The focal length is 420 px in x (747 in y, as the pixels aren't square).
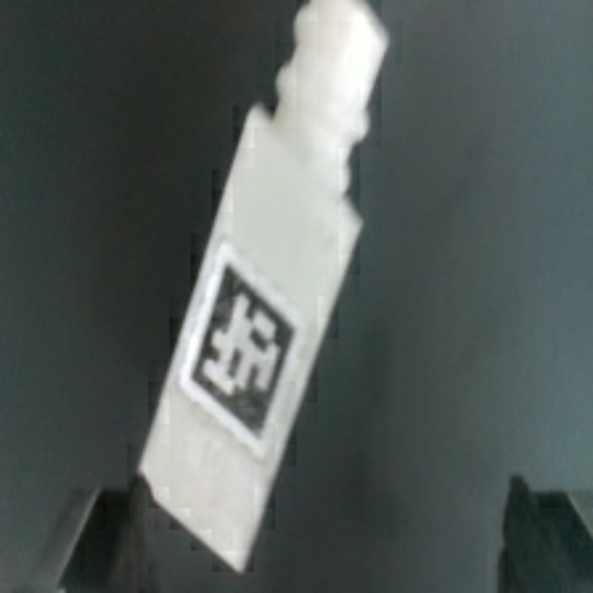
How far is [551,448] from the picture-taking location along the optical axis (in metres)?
0.138

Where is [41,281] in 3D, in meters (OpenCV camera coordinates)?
(-0.077, -0.002, 0.124)

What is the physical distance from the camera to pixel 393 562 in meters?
0.142

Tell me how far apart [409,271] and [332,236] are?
0.038 meters

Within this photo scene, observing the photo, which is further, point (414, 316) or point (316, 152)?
point (414, 316)

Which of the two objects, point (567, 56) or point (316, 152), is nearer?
point (316, 152)

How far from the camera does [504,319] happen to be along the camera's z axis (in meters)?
0.131

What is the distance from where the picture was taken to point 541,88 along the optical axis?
0.398ft

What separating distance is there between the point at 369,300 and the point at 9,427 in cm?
11.4

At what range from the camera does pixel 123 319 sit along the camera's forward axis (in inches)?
4.97

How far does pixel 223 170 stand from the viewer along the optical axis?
121 millimetres

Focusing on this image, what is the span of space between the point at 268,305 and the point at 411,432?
61mm

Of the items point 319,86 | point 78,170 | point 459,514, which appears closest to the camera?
point 319,86

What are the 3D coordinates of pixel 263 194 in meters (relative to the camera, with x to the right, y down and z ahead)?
(-0.009, -0.013, 0.098)

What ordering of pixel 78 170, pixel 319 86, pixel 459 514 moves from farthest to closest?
pixel 459 514 → pixel 78 170 → pixel 319 86

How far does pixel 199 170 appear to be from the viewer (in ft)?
0.397

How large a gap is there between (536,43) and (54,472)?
162 millimetres

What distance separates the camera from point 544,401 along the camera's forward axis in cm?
13.5

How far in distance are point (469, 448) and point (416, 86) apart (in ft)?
0.222

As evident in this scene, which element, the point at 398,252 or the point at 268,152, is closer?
the point at 268,152

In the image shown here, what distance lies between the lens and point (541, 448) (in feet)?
0.451

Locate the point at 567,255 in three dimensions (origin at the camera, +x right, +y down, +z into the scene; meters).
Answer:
(0.082, -0.006, 0.128)

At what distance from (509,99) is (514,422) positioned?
0.189 feet
